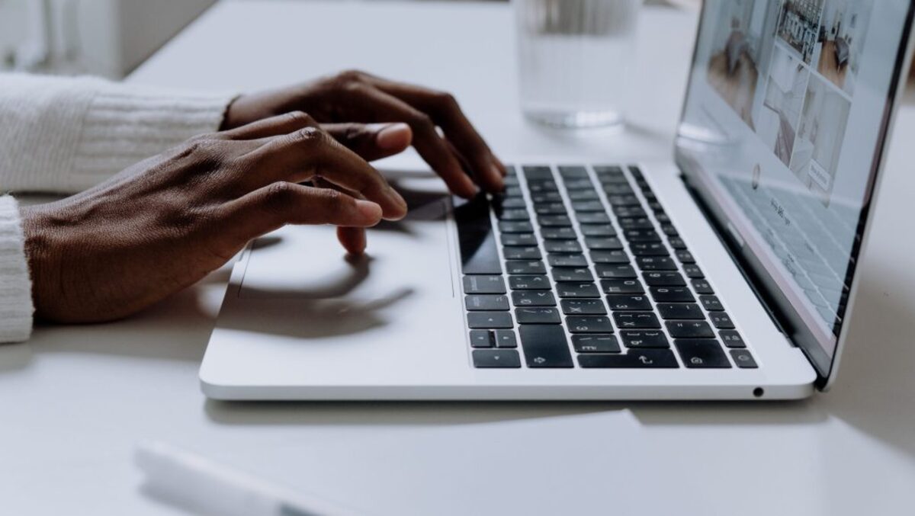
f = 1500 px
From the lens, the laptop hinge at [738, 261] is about 59cm away.
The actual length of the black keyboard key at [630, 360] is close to 3cm.
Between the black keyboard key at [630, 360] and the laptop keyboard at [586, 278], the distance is 7cm.
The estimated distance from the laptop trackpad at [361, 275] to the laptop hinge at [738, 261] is 15cm.
